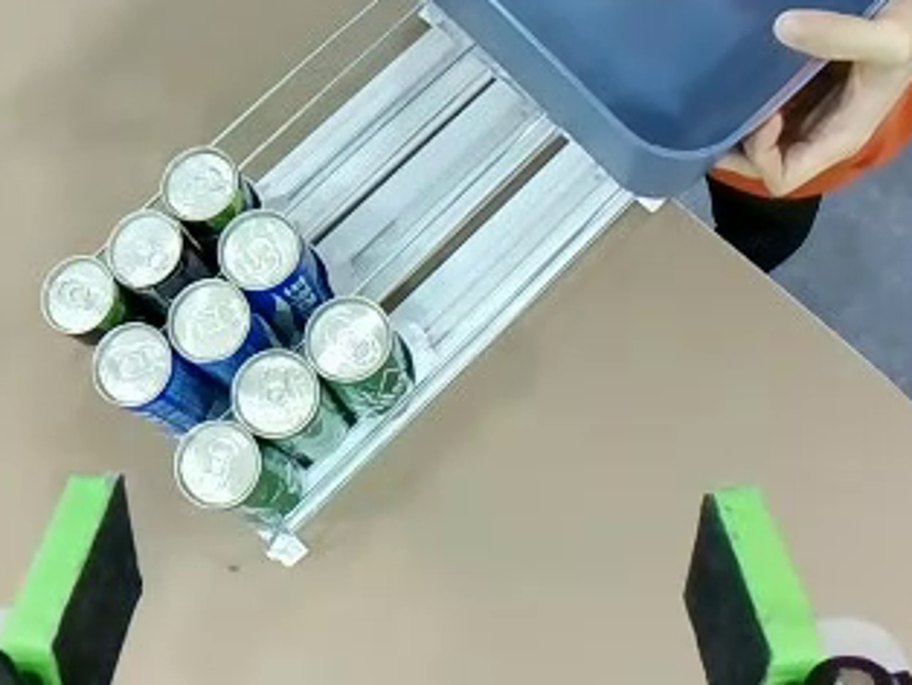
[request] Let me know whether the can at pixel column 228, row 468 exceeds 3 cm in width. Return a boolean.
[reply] true
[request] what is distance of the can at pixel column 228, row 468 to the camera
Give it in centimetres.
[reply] 57.8 cm
